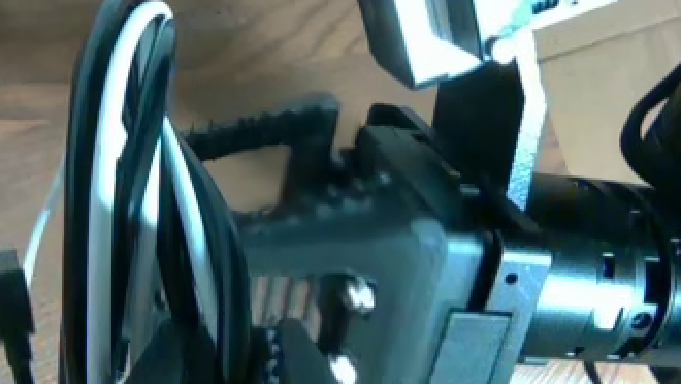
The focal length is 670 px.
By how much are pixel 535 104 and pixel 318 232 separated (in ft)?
0.22

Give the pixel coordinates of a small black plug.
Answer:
(9,304)

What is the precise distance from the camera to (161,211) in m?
0.10

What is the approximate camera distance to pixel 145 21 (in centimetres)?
10.1

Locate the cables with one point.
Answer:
[131, 162]

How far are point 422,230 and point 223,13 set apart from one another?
0.36 meters

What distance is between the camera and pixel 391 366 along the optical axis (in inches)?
6.53

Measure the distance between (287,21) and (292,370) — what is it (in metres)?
0.47

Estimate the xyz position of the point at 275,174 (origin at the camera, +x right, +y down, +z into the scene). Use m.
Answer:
(-0.048, -0.013, 0.483)

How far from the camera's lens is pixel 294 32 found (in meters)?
0.53

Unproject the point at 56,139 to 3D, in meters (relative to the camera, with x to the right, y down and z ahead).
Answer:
(-0.158, -0.029, 0.356)

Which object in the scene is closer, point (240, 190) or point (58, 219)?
point (58, 219)

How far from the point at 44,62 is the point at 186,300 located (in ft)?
1.02

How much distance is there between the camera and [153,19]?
104mm

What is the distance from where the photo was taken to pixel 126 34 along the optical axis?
0.326 ft

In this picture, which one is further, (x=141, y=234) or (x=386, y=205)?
(x=386, y=205)

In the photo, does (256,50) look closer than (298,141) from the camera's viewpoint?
No

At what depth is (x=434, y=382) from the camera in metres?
0.17

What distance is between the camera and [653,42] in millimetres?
771
